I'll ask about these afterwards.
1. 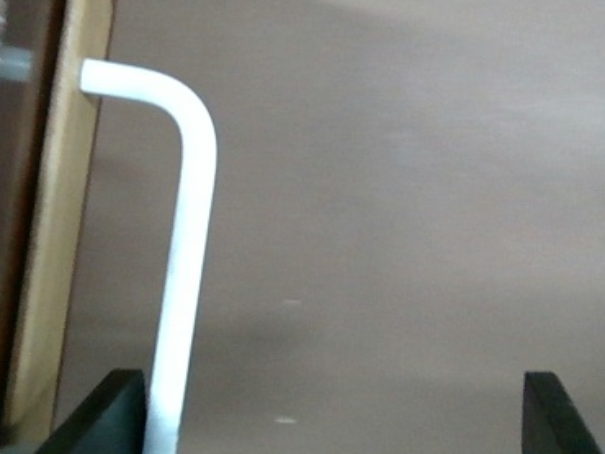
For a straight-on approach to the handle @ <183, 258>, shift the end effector 0.029 m to the left and 0.046 m up.
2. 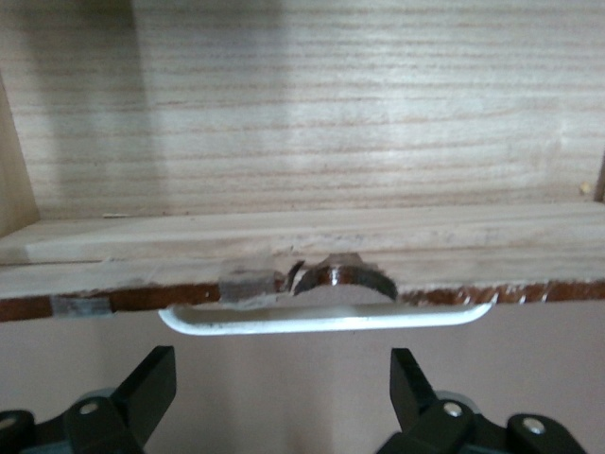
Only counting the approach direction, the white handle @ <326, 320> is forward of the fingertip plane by 0.013 m.
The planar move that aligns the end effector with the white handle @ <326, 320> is 0.020 m to the right and 0.018 m up.
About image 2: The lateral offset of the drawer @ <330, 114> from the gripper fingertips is 0.022 m to the right.
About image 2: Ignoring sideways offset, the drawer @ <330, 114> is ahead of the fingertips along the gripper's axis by 0.025 m.
